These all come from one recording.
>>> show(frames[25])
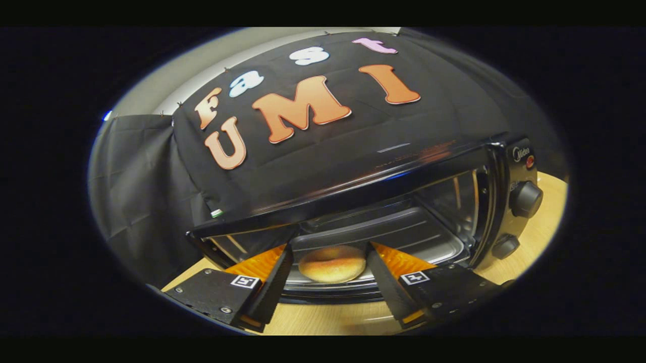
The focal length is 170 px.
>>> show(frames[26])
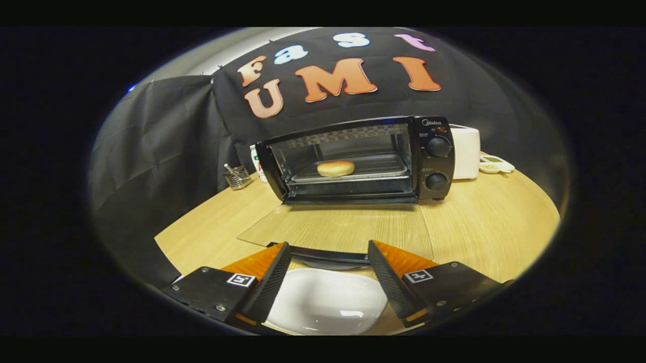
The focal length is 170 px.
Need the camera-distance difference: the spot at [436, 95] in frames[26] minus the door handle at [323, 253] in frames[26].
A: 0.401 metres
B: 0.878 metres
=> A
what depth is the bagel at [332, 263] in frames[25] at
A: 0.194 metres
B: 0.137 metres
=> B
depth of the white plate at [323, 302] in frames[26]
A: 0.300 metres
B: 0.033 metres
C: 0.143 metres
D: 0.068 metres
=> C
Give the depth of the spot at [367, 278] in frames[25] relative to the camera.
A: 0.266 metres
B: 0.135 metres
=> B
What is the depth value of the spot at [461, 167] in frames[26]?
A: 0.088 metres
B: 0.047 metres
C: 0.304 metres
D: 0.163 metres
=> C
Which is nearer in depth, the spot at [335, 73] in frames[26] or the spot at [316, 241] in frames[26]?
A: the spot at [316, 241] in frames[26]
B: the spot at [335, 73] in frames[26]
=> A
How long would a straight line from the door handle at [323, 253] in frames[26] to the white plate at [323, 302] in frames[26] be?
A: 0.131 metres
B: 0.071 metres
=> B
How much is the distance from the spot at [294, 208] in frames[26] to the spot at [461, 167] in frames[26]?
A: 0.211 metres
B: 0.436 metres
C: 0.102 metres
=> B
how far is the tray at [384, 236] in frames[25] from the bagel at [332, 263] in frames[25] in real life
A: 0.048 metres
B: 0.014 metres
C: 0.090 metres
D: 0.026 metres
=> C
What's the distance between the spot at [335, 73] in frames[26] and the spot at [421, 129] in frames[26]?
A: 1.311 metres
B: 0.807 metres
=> B
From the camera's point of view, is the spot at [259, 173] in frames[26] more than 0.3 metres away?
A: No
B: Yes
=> B
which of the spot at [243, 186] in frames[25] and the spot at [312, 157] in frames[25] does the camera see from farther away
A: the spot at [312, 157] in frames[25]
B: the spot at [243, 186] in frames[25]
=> B
